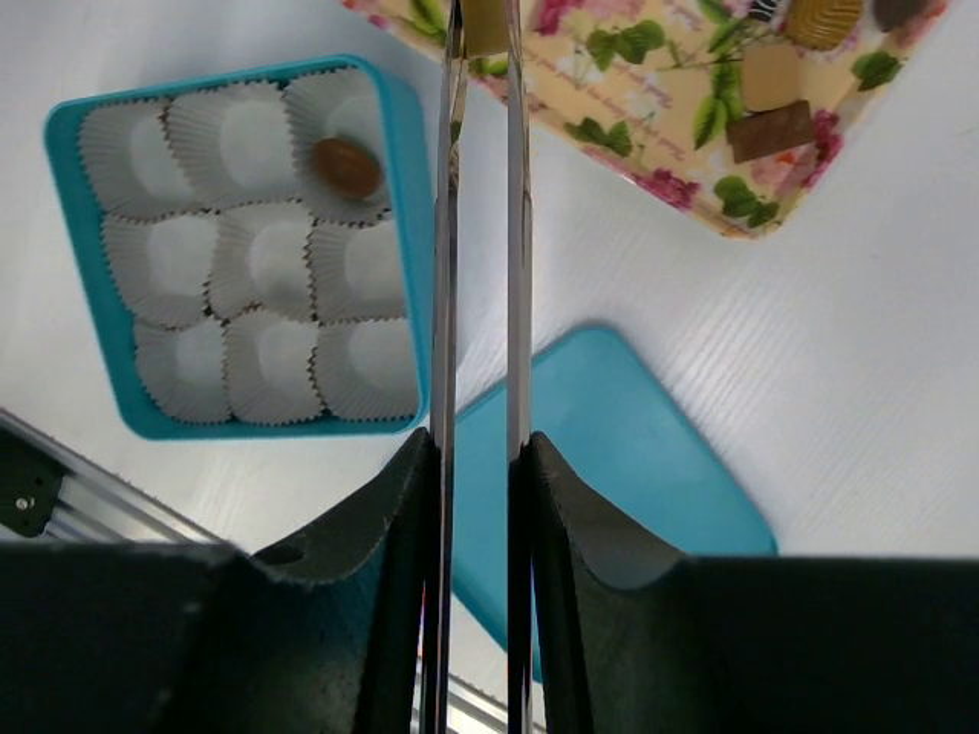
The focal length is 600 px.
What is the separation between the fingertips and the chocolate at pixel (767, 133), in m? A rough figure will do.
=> 0.22 m.
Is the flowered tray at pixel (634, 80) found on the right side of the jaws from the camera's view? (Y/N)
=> Y.
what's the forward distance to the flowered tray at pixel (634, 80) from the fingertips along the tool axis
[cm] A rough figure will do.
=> 21 cm.
